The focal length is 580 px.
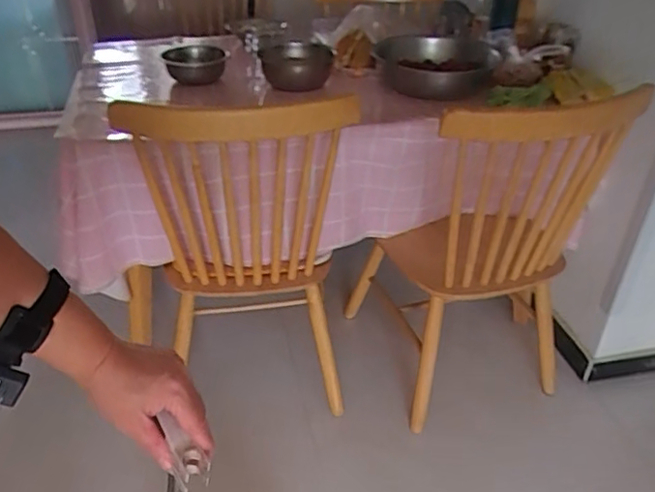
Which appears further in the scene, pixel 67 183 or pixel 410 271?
pixel 410 271

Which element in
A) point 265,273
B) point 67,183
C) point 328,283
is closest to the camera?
point 67,183

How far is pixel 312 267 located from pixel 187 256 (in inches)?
11.55

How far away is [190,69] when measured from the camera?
1.46 m

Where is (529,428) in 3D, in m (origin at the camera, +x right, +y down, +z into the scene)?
(0.553, 0.499, 1.598)

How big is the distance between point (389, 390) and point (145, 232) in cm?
78.4

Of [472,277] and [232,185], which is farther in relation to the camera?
[472,277]

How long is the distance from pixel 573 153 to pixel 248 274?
74.6 centimetres

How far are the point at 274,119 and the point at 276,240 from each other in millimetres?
364

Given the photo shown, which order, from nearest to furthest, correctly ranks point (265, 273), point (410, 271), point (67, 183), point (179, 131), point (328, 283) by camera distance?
point (179, 131), point (67, 183), point (265, 273), point (410, 271), point (328, 283)

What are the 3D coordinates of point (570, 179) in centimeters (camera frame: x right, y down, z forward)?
(52.0, -14.2, 125.5)

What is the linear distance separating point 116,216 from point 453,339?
102.6 cm

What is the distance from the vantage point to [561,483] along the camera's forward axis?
1.51m

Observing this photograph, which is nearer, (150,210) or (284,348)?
(150,210)

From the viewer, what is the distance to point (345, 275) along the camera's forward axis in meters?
1.73

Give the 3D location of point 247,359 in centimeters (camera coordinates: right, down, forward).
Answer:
(-22.1, 31.2, 158.0)

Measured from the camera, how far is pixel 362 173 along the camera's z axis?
4.475ft

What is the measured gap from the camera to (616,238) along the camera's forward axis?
1489mm

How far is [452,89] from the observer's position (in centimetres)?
141.0

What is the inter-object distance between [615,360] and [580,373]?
0.324ft

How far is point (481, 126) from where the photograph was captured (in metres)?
1.05

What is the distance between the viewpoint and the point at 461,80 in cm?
134.5

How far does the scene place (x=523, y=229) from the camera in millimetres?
1314
